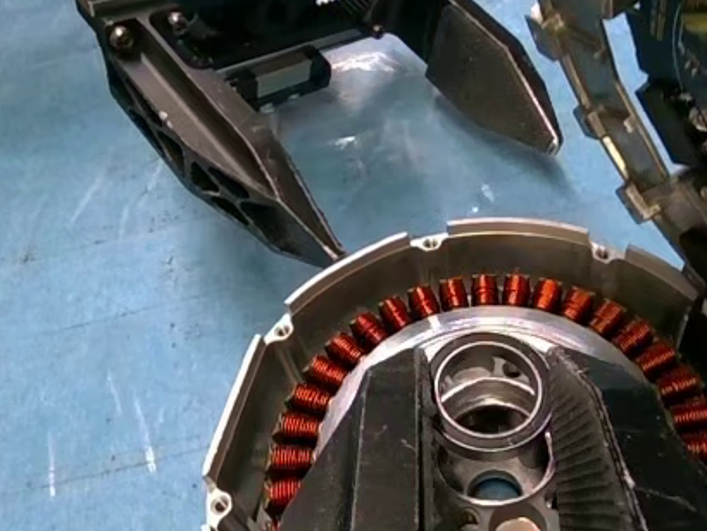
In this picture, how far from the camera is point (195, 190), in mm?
163 mm
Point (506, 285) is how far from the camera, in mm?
116 mm
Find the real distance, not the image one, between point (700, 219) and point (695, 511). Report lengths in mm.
53 mm
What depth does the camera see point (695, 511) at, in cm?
6 cm
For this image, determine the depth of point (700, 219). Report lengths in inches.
4 in
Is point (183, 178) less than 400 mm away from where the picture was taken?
Yep
